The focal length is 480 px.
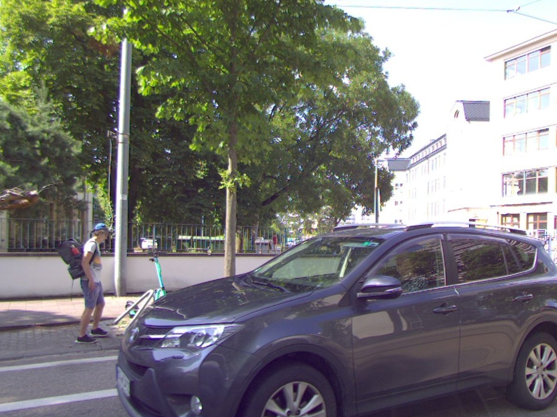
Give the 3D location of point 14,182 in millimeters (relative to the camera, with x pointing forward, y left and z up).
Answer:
(14155, 7604, 715)

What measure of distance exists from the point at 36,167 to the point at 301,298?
1537 cm

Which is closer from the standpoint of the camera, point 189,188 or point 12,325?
point 12,325

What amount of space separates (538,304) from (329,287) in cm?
217

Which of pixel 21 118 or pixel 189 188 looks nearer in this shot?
pixel 21 118

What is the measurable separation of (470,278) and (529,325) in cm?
82

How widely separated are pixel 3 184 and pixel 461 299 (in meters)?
13.8

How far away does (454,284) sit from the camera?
3.86 metres

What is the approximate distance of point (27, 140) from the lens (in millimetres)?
16364

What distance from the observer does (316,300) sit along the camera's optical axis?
321 centimetres

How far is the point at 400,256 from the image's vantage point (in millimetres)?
3665

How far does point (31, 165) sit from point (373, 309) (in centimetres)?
1545

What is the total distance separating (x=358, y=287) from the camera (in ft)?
11.3

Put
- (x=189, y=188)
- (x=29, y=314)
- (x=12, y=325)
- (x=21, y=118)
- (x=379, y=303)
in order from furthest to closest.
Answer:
(x=189, y=188)
(x=21, y=118)
(x=29, y=314)
(x=12, y=325)
(x=379, y=303)

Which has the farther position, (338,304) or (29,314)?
(29,314)

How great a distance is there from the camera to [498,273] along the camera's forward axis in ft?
13.8

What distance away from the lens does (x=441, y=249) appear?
4.17 meters

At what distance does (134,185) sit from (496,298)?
21.4 m

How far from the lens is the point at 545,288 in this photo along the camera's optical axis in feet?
14.0

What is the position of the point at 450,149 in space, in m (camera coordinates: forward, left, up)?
(67.64, -24.48, 8.05)

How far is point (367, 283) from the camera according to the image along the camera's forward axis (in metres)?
3.48

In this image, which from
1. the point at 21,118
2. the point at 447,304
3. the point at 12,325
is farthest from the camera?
the point at 21,118

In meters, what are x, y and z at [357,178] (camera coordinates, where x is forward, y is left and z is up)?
(22.31, -3.72, 1.31)
